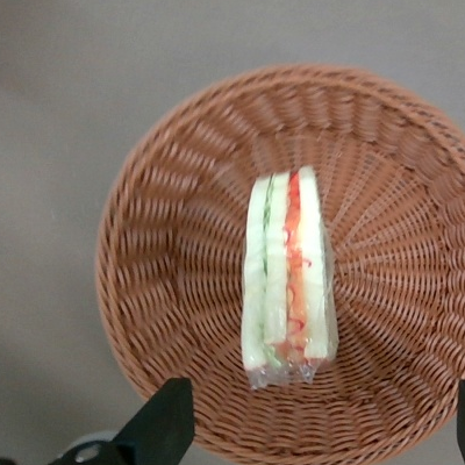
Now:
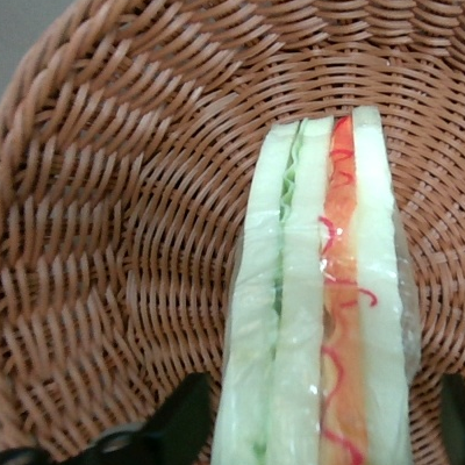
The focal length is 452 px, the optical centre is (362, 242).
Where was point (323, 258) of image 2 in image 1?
[285, 246]
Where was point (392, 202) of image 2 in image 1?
[319, 218]
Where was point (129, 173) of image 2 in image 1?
[176, 212]
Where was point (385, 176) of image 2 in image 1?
[316, 204]
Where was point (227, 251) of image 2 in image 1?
[235, 252]
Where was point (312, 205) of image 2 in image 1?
[279, 221]
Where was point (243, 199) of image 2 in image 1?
[243, 221]
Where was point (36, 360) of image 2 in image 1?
[136, 319]
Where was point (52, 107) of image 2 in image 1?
[141, 181]
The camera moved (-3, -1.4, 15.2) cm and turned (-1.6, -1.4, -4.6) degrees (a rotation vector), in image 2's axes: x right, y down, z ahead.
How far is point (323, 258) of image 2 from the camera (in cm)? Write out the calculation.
Same point in image 1: (285, 246)
Lens distortion: small
Without the rotation = (285, 246) rotated by (1.6, 1.4, 4.6) degrees = (297, 228)
Shift in y = 228 - 258 = -30 px
Pixels from centre = 228 - 242 = -14 px
Depth = (focal length × move down - pixels from centre × move ahead) / shift = (452 × (-1.4) - (-14) × 15.2) / (-30) = (-632.8 - (-212.8)) / (-30) = -420 / (-30) = 14.0 cm
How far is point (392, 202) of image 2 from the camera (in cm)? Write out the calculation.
Same point in image 1: (319, 218)
Lens distortion: small
Without the rotation = (319, 218) rotated by (1.6, 1.4, 4.6) degrees = (333, 202)
Shift in x = 333 - 392 = -59 px
Pixels from centre = 333 - 362 = -29 px
Depth = (focal length × move right - pixels from centre × move ahead) / shift = (452 × (-3) - (-29) × 15.2) / (-59) = (-1356 - (-440.8)) / (-59) = -915.2 / (-59) = 15.5 cm
